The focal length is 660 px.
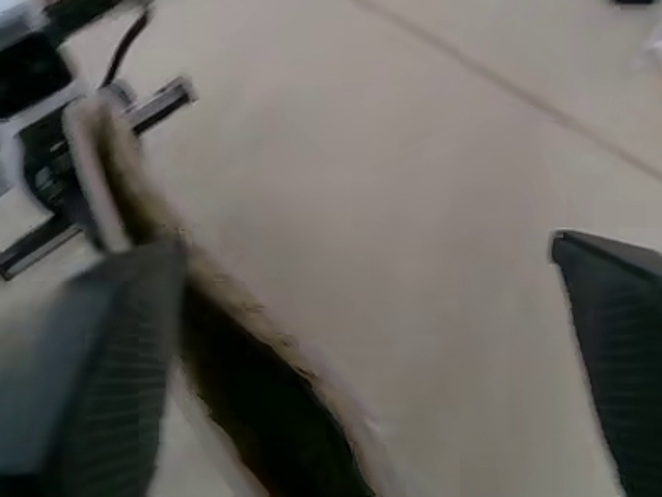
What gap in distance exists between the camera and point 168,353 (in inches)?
3.75

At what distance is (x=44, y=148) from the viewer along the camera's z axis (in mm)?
290

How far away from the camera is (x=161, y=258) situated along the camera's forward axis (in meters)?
0.096

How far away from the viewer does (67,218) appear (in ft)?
0.970

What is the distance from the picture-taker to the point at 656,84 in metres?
0.425

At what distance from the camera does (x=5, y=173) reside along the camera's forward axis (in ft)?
1.117

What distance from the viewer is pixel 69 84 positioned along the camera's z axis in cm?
28.7

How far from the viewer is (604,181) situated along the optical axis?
1.218 feet
